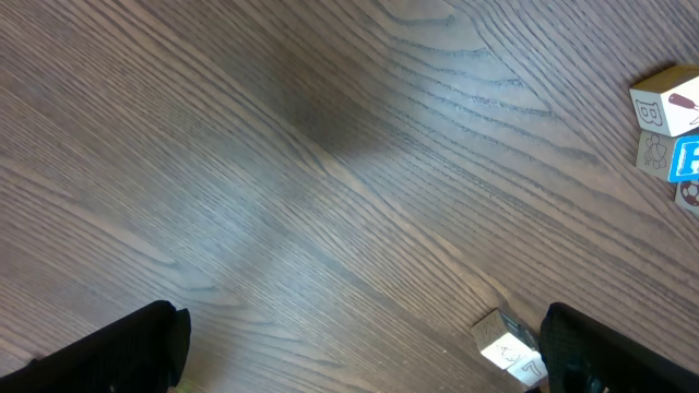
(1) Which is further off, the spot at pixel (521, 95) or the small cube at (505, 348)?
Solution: small cube at (505, 348)
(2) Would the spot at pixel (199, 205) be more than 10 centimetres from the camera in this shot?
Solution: yes
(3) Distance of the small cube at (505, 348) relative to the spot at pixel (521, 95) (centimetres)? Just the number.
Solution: 19.8
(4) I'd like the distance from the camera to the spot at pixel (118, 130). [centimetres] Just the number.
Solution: 26.1
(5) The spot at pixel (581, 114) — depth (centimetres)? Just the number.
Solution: 24.2
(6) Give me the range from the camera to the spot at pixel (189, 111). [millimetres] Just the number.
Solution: 254
